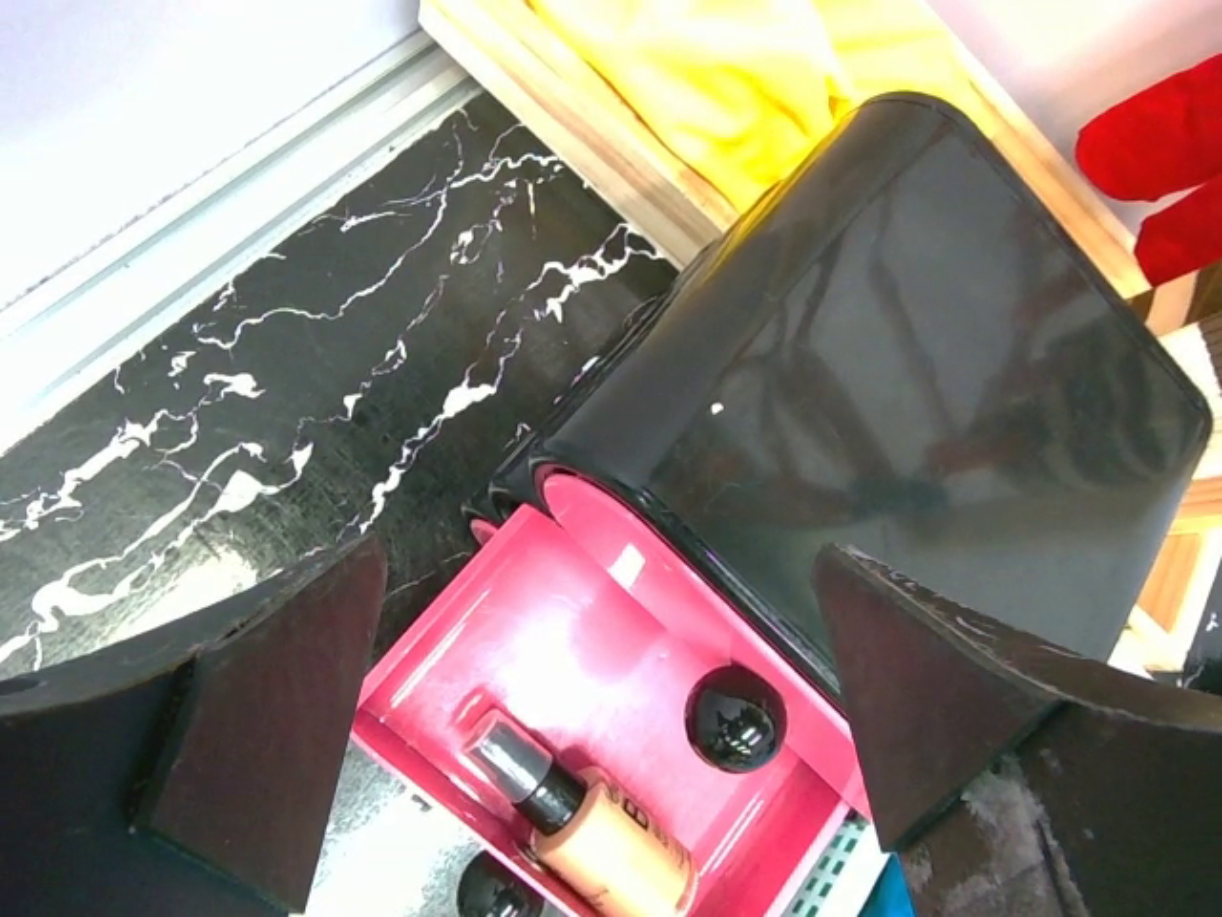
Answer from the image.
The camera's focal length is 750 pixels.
Which of the beige bottle and the small black knob at pixel column 736, row 711 is at the front, depth-wise? the small black knob
Could you tell me whether the small black knob at pixel column 736, row 711 would fit into a gap 10 mm wide? Write 1 for yes and 0 for no. 0
The small black knob at pixel column 736, row 711 is how far from the beige bottle at pixel column 596, row 839? (in millimetres) A rough figure will do. 79 mm
